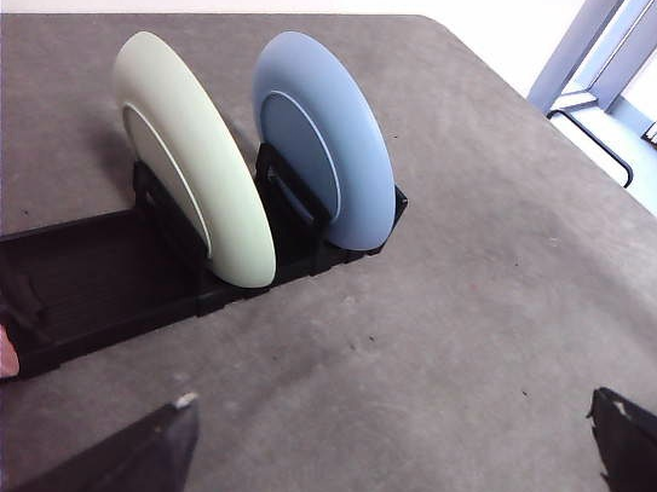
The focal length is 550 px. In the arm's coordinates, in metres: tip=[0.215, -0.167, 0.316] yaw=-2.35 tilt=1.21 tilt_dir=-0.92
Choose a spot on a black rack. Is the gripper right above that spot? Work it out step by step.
Black rack: at (92, 282)
Going straight down, the gripper lands: below the image
Gap right in the image ≈ -0.162 m
Gap up in the image ≈ 0.246 m
Image right, in the arm's axes = (cos(yaw), sin(yaw)) = (cos(-2.35), sin(-2.35)) = (-0.703, -0.711)
Image up, in the arm's axes = (-sin(yaw), cos(yaw)) = (0.711, -0.703)
Move = gap right · image right + gap up · image up = -0.162 · (-0.703, -0.711) + 0.246 · (0.711, -0.703) = (0.289, -0.058) m
Target = tip + move = (0.215, -0.167) + (0.289, -0.058) = (0.504, -0.225) m
Length of the move = √(0.289² + (-0.058)²) = 0.295 m
Lined up (within 0.02 m)? 0.295 ≥ 0.02, so no
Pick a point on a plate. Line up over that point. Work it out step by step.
Plate: at (178, 133)
Going straight down, the gripper lands: below the image
Gap right in the image ≈ -0.105 m
Gap up in the image ≈ 0.232 m
Image right, in the arm's axes = (cos(yaw), sin(yaw)) = (cos(-2.35), sin(-2.35)) = (-0.703, -0.711)
Image up, in the arm's axes = (-sin(yaw), cos(yaw)) = (0.711, -0.703)
Move = gap right · image right + gap up · image up = -0.105 · (-0.703, -0.711) + 0.232 · (0.711, -0.703) = (0.239, -0.088) m
Target = tip + move = (0.215, -0.167) + (0.239, -0.088) = (0.454, -0.255) m
Length of the move = √(0.239² + (-0.088)²) = 0.255 m
Lined up to begin with (within 0.02 m)? 0.255 ≥ 0.02, so no
